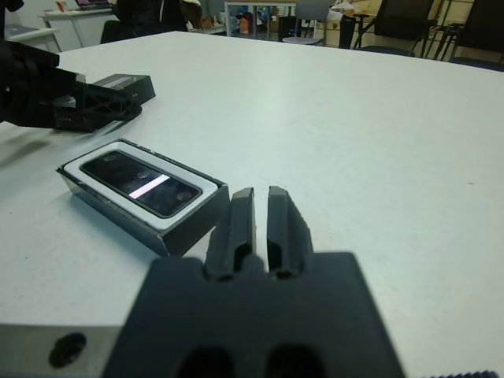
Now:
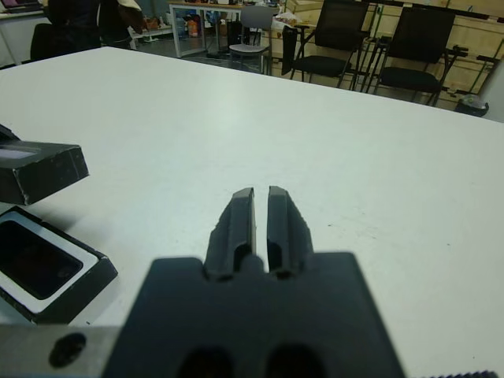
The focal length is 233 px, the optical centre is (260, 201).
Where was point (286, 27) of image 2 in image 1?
[344, 17]
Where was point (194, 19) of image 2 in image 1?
[246, 17]
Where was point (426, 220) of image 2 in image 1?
out of view
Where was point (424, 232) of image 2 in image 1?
out of view
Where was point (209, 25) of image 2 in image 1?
[261, 22]
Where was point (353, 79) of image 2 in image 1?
hidden
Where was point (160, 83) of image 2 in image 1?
[233, 55]
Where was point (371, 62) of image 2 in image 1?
[438, 52]
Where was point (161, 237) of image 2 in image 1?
[268, 182]
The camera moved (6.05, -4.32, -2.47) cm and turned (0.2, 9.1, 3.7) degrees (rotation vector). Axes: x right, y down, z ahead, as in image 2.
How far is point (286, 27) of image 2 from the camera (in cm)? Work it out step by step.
Match in image 1: (344, 17)
Lens distortion: small
Without the rotation = (344, 17) rotated by (-0.2, -9.1, -3.7) degrees = (293, 22)
Disparity in x = 293 - 286 = 7 px, too small to triangulate
Estimated depth ≈ 209.7 cm
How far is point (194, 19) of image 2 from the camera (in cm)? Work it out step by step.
Match in image 1: (246, 17)
Lens distortion: small
Without the rotation = (246, 17) rotated by (-0.2, -9.1, -3.7) degrees = (196, 16)
Disparity in y = 16 - 19 = -3 px, too small to triangulate
Estimated depth ≈ 428.0 cm
